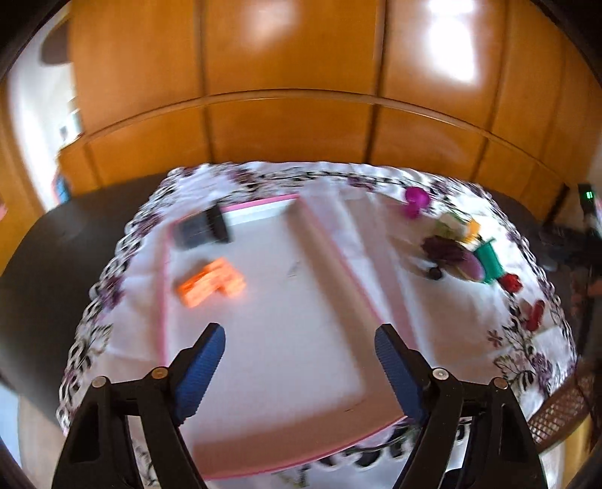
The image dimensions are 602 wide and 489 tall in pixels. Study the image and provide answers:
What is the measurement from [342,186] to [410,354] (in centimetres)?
37.2

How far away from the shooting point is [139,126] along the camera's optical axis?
386 mm

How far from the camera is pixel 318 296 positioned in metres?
0.240

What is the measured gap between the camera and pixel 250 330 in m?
0.212

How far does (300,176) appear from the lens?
419 millimetres

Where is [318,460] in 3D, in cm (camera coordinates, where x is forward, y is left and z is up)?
(13.5, -1.5, -15.9)

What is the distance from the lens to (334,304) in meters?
0.234

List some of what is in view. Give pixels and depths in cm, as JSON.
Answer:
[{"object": "loose toys", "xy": [462, 252], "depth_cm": 24.7}, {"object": "orange block", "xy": [211, 282], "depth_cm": 22.8}, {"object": "pink-rimmed tray", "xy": [263, 205], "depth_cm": 31.3}]

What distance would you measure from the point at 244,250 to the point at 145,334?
15.6cm

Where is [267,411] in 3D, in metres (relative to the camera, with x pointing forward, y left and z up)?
(0.162, 0.026, -0.123)

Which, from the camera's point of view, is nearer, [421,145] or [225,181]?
[225,181]

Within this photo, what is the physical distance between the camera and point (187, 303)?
213 millimetres

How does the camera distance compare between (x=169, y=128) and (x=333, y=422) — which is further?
(x=169, y=128)

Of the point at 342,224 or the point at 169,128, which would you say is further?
the point at 169,128

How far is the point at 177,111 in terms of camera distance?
15.18 inches

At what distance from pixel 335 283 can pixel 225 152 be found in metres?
0.427

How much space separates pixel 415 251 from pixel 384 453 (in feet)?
0.860

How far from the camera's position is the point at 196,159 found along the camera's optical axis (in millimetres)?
486
